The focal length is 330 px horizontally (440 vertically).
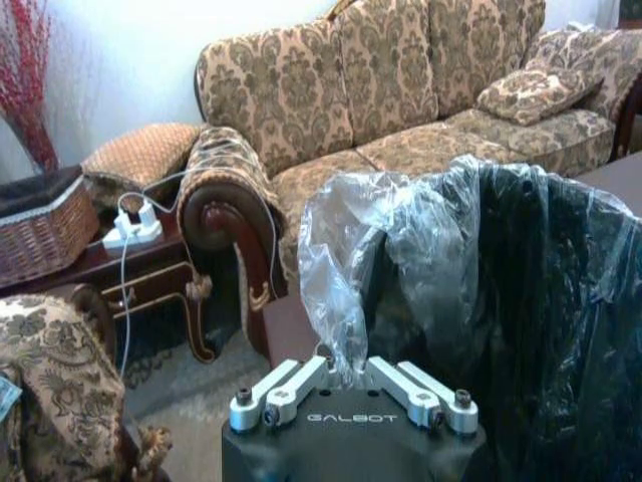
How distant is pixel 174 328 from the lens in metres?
1.49

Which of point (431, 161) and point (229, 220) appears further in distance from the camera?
point (431, 161)

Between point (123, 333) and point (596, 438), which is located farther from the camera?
point (123, 333)

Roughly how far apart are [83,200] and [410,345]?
59.65 inches

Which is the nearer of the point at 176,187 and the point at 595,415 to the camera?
the point at 595,415

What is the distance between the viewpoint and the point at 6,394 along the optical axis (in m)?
0.59

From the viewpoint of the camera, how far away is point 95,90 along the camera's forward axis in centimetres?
170.3

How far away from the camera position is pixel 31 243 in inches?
44.43

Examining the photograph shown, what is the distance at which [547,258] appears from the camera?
8.90 inches

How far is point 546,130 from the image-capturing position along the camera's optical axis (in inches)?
59.66

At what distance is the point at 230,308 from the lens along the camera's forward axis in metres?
1.49

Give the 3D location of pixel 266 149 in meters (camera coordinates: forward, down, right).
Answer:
(1.699, -0.368, -0.306)

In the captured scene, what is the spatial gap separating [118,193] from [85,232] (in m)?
0.18

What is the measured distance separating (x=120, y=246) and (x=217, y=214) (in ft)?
1.33

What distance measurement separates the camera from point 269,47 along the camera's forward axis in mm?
1635

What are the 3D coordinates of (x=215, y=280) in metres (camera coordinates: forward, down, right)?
(1.359, 0.117, -0.459)

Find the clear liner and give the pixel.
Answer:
[346,271]

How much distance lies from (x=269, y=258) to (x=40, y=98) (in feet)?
4.29
